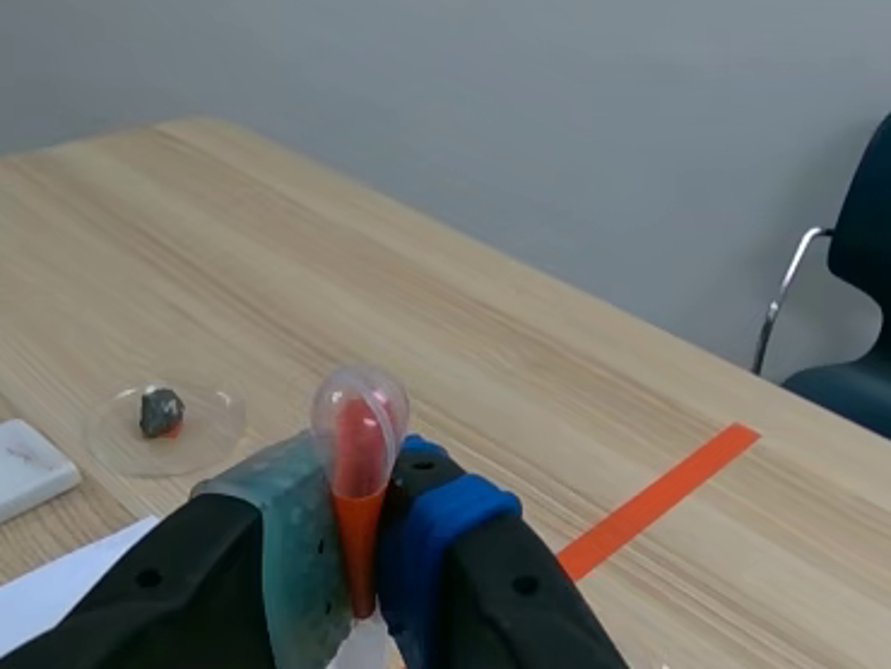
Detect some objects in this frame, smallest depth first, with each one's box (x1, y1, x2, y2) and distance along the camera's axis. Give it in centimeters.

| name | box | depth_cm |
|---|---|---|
| dark small rock | [140, 387, 185, 440] | 54.3 |
| clear petri dish | [87, 378, 246, 476] | 56.3 |

